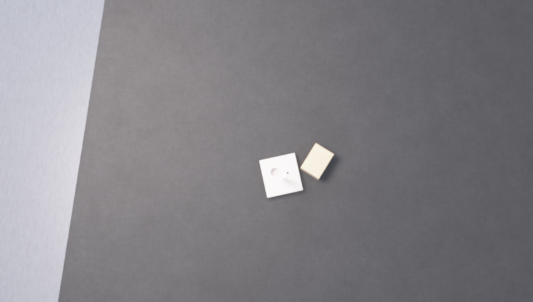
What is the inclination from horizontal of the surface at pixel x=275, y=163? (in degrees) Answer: 0 degrees
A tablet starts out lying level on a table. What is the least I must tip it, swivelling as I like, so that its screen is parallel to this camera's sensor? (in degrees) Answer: 8 degrees
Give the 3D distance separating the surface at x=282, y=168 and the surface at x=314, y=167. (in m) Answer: 0.06 metres
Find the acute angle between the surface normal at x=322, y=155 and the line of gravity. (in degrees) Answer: 0 degrees
